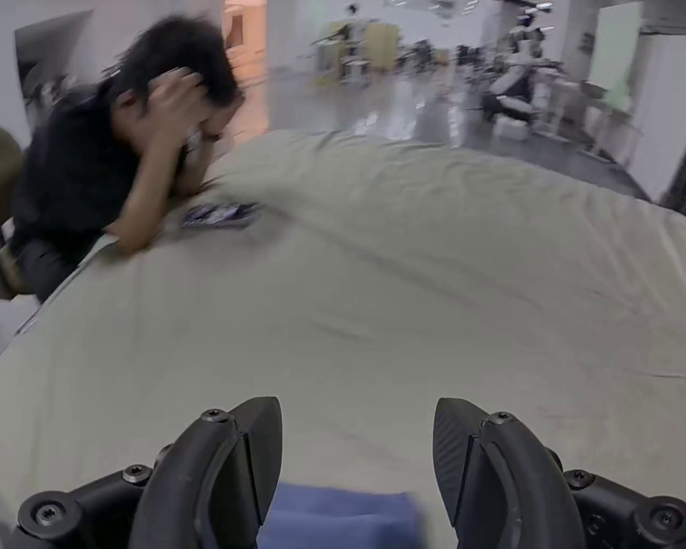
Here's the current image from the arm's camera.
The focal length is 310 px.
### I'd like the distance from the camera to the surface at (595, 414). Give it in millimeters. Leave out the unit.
271

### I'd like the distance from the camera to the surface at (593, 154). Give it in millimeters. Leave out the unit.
2782

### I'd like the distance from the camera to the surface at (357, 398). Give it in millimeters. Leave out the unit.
311

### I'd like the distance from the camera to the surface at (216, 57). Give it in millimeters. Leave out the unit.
388

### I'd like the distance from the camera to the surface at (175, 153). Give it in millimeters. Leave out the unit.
474

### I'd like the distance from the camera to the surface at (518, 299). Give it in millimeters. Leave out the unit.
419

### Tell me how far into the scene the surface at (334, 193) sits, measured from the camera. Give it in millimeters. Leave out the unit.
640

